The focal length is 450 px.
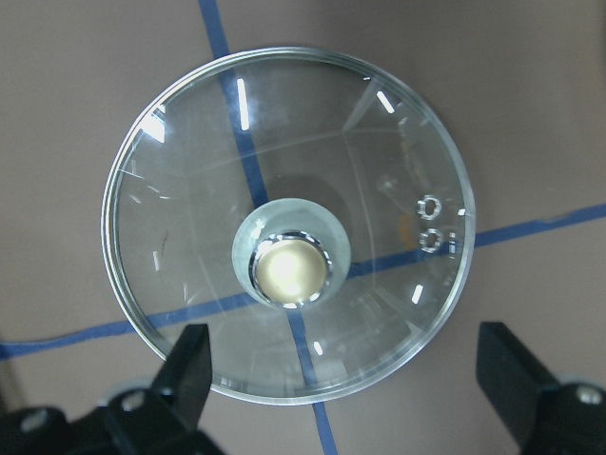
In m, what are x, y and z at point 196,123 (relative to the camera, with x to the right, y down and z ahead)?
(-0.064, -0.063, 0.270)

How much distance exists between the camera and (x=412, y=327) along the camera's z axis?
310 mm

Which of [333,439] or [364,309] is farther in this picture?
[333,439]

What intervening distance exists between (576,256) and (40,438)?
317 millimetres

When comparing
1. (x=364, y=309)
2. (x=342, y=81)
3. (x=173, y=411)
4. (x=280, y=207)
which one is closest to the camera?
(x=173, y=411)

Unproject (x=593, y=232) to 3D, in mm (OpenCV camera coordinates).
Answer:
(194, 4, 294)

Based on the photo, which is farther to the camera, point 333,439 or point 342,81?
point 333,439

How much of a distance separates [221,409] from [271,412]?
0.037 meters

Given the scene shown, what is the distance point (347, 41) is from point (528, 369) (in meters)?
0.209

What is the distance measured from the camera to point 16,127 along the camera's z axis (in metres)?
0.269

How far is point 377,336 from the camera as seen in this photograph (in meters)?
0.311

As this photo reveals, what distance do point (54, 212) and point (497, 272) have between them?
29.2 centimetres

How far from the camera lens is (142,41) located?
0.846ft

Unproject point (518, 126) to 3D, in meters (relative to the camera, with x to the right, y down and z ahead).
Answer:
(0.134, -0.063, 0.274)

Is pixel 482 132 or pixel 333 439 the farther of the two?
pixel 333 439

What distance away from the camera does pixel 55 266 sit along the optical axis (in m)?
0.292

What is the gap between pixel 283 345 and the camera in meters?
0.311

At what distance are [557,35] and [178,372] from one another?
0.279m

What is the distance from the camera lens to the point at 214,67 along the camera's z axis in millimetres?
258

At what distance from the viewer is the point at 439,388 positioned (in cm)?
32.4

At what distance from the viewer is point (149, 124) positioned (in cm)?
26.9

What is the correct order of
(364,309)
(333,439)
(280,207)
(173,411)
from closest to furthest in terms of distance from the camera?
(173,411) < (280,207) < (364,309) < (333,439)

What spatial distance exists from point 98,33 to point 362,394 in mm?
291
